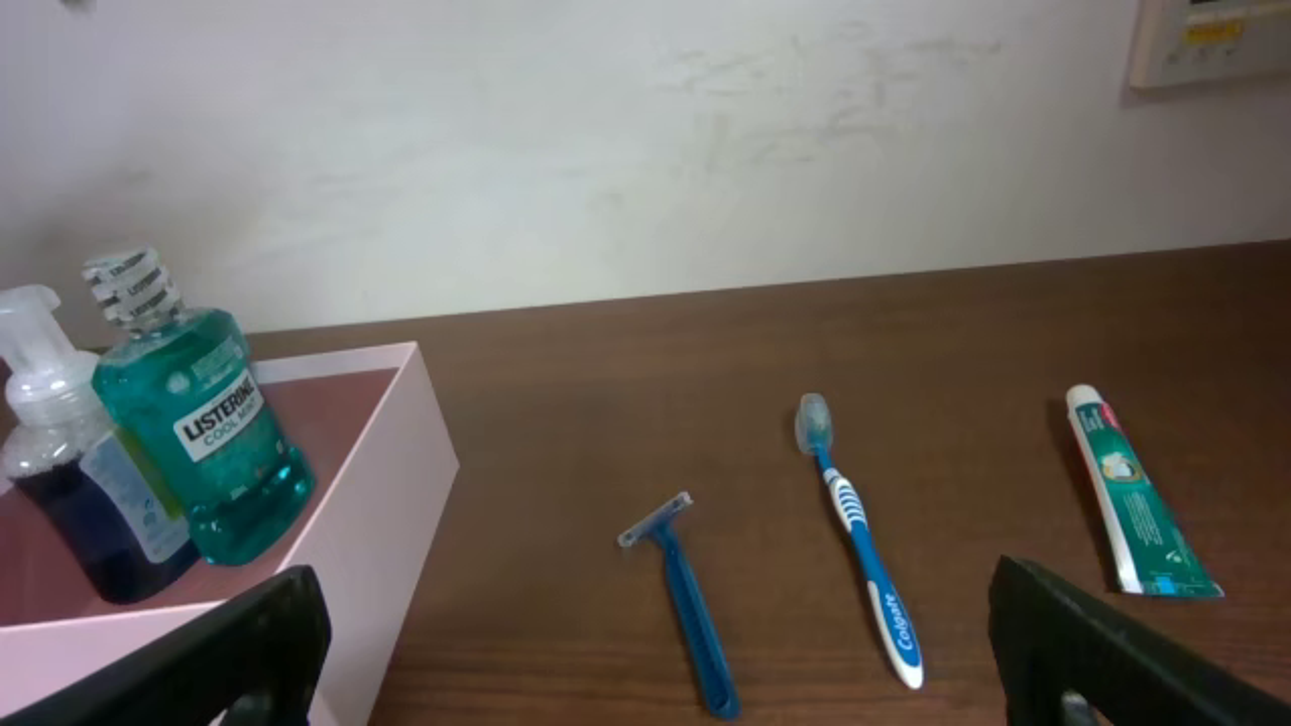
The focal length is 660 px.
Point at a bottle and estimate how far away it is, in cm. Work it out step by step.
Pixel: (176, 390)
Edges: (104, 259), (279, 535)
Apparent size = sqrt((279 - 104)**2 + (535 - 259)**2) = 327 px
Physical size ~ 17.3 cm
Distance = focal length * physical size / apparent size = 660 * 17.3 / 327 = 34.9 cm
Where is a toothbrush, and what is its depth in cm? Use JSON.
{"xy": [813, 426], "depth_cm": 38.5}
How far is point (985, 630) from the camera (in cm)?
27.3
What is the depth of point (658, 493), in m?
0.380
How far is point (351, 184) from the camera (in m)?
0.610
